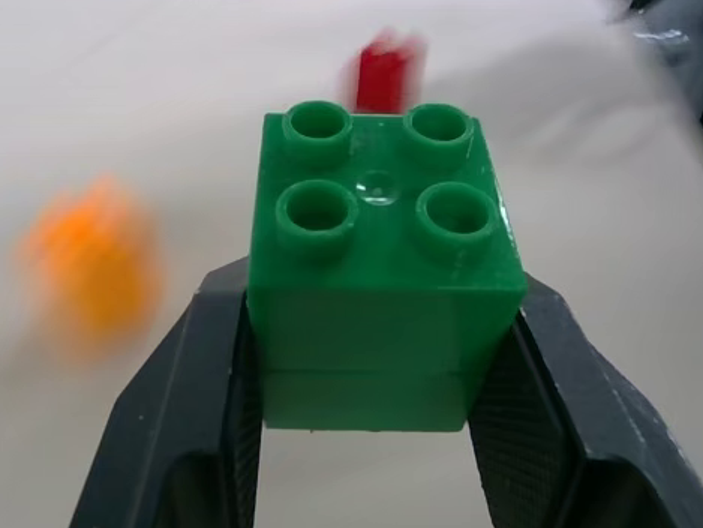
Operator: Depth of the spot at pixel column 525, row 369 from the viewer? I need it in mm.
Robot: 70 millimetres
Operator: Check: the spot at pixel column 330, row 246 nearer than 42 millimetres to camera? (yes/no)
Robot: no
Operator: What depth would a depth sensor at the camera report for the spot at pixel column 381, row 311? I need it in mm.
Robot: 72 millimetres
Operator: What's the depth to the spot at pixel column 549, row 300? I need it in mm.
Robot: 79 millimetres
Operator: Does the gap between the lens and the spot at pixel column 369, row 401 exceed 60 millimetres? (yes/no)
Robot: yes
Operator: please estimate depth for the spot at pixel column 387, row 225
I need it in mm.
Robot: 75 millimetres
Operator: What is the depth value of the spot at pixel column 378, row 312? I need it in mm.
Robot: 72 millimetres
